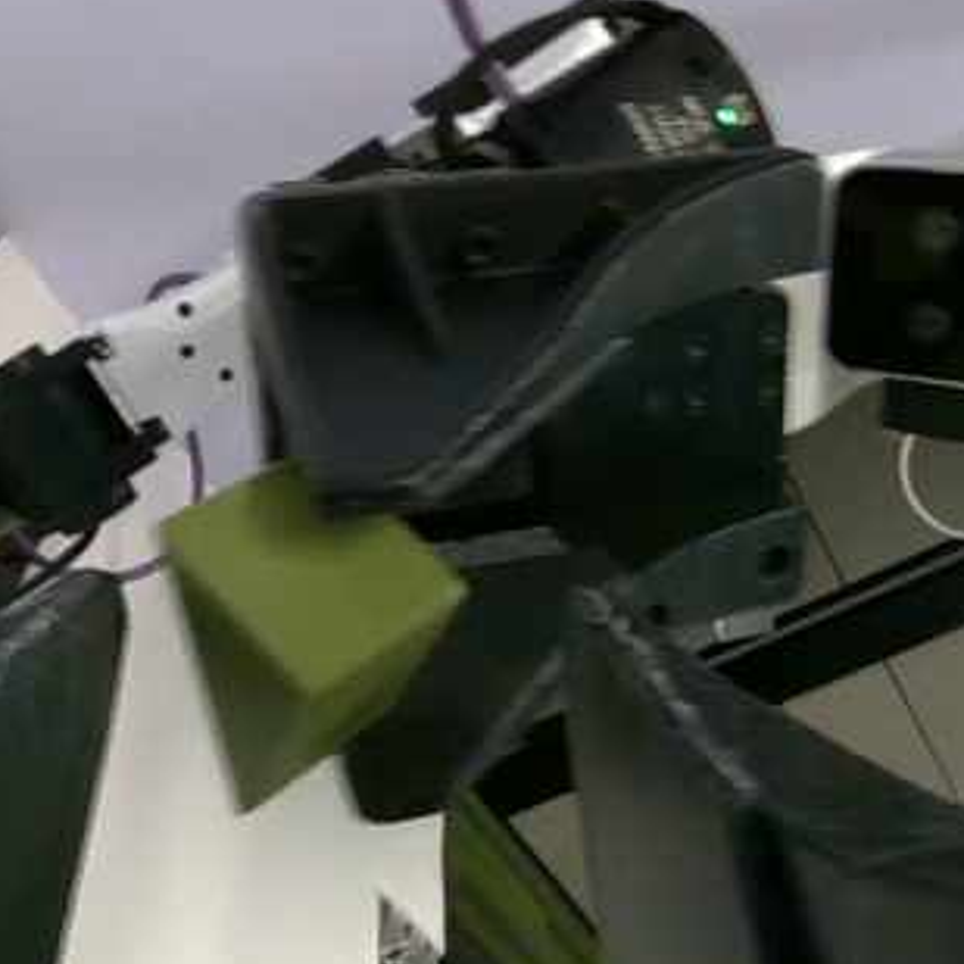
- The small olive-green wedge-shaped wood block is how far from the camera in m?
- Maybe 0.141 m.
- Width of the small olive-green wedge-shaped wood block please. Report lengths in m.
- Approximately 0.031 m.
